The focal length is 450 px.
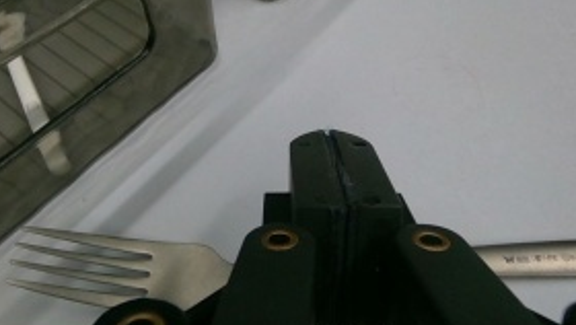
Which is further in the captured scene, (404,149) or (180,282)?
(404,149)

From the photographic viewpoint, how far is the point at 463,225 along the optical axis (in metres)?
0.166

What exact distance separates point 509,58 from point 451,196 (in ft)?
0.274

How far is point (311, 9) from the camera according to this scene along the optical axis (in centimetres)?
22.3

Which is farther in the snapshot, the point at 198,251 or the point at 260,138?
the point at 260,138

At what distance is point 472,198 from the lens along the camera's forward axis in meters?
0.171

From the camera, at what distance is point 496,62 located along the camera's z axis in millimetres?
207

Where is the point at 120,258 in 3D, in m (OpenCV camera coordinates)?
(-0.058, 0.033, 0.156)

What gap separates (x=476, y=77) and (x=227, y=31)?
0.390ft

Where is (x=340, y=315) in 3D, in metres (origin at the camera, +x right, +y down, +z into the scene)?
(0.009, 0.027, 0.081)

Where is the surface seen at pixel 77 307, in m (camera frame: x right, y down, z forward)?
(-0.069, 0.047, 0.148)

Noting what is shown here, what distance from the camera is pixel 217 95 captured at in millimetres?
195

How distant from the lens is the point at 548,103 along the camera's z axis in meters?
0.195

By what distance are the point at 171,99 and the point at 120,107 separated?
28 mm

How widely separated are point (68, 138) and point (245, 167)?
0.065 meters

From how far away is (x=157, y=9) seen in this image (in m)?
0.155

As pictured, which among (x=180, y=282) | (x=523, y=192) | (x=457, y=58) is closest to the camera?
(x=180, y=282)

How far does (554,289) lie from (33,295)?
176 millimetres

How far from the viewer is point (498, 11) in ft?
0.738

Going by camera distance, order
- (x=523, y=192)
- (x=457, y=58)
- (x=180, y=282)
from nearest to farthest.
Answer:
1. (x=180, y=282)
2. (x=523, y=192)
3. (x=457, y=58)

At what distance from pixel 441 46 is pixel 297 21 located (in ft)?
0.233

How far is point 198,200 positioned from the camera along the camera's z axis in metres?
0.169

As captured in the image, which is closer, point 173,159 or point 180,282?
point 180,282
